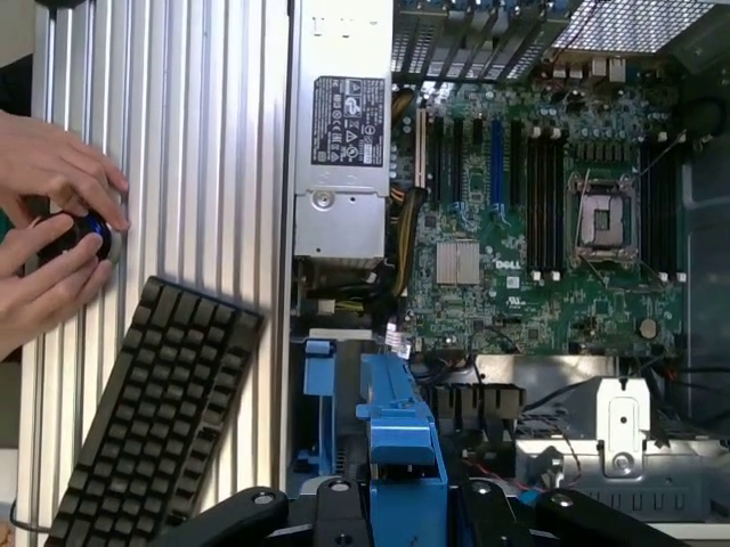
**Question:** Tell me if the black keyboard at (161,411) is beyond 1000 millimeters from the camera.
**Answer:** no

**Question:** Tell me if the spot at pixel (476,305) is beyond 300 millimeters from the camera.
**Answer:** yes

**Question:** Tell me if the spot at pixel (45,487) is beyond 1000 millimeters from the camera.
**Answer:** no

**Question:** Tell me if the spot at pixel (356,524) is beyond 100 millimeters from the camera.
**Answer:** no

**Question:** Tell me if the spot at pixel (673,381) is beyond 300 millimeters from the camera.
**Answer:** yes

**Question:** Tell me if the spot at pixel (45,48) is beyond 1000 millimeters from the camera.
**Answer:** no

